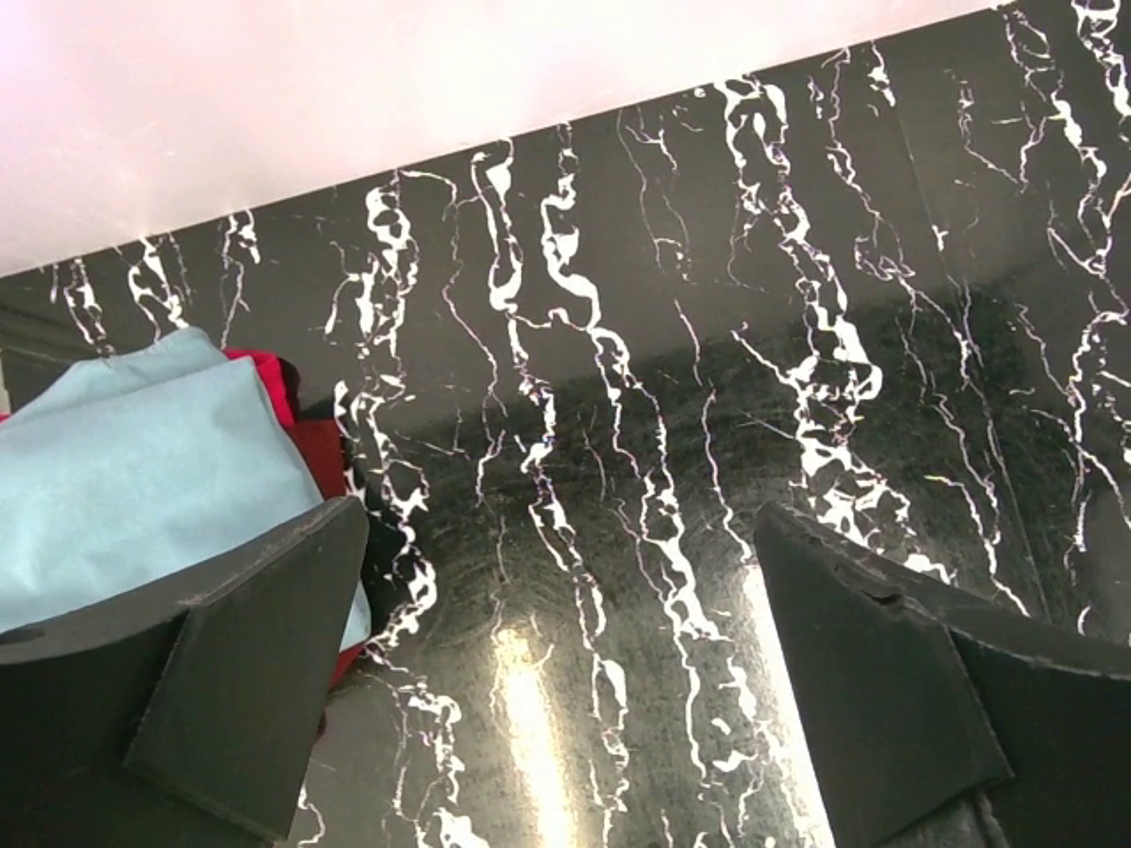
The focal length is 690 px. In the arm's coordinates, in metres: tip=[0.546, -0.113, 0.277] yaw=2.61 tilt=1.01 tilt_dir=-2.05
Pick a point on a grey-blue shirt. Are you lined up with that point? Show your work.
Grey-blue shirt: at (142, 469)
Spot straight below the gripper: (595, 524)
Gap right in the image ≈ -0.222 m
Gap up in the image ≈ 0.023 m
Image right, in the arm's axes = (cos(yaw), sin(yaw)) = (cos(2.61), sin(2.61)) = (-0.862, 0.507)
Image up, in the arm's axes = (-sin(yaw), cos(yaw)) = (-0.507, -0.862)
Move = gap right × image right + gap up × image up = -0.222 × (-0.862, 0.507) + 0.023 × (-0.507, -0.862) = (0.180, -0.132) m
Target = tip + move = (0.546, -0.113) + (0.180, -0.132) = (0.726, -0.245) m
Length of the move = √(0.180² + (-0.132)²) = 0.223 m
Lined up (within 0.02 m)? 0.223 ≥ 0.02, so no
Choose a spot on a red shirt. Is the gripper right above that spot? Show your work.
Red shirt: at (304, 433)
Spot straight below the gripper: (595, 524)
Gap right in the image ≈ -0.172 m
Gap up in the image ≈ 0.051 m
Image right, in the arm's axes = (cos(yaw), sin(yaw)) = (cos(2.61), sin(2.61)) = (-0.862, 0.507)
Image up, in the arm's axes = (-sin(yaw), cos(yaw)) = (-0.507, -0.862)
Move = gap right × image right + gap up × image up = -0.172 × (-0.862, 0.507) + 0.051 × (-0.507, -0.862) = (0.122, -0.131) m
Target = tip + move = (0.546, -0.113) + (0.122, -0.131) = (0.668, -0.244) m
Length of the move = √(0.122² + (-0.131)²) = 0.179 m
Lined up (within 0.02 m)? 0.179 ≥ 0.02, so no
